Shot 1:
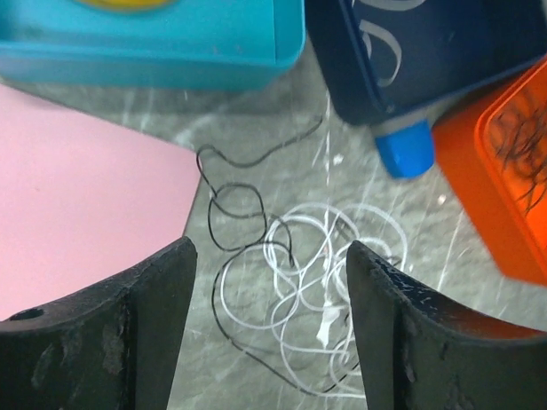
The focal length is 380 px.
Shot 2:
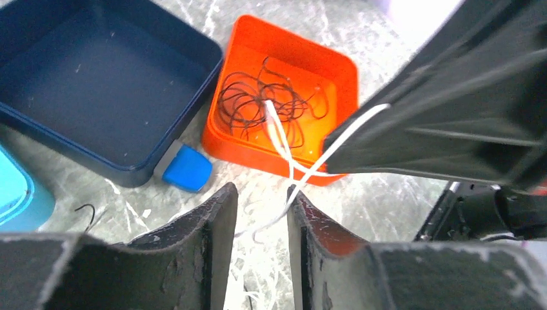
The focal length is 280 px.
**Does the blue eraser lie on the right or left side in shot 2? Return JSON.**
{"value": "left"}

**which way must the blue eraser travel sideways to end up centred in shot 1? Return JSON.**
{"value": "left"}

